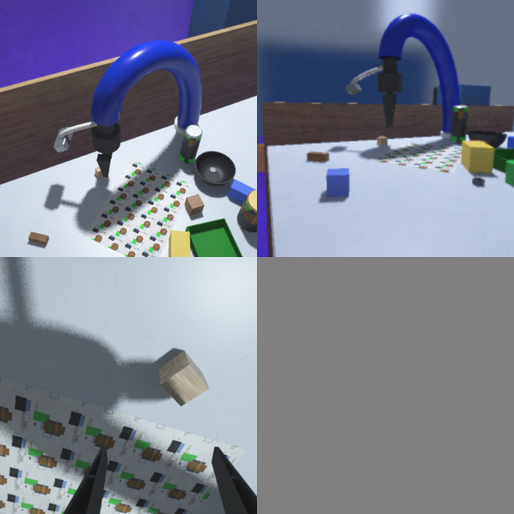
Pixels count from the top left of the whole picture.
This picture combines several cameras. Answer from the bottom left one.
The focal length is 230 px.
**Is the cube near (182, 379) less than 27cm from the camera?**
Yes

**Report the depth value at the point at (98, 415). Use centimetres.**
Roughly 21.6cm from the viewpoint.

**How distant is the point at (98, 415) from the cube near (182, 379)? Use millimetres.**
About 91mm.

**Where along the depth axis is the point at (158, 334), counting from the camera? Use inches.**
Somewhere near 6.8in.

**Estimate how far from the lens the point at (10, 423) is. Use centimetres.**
Around 22.9cm.

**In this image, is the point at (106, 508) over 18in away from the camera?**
No

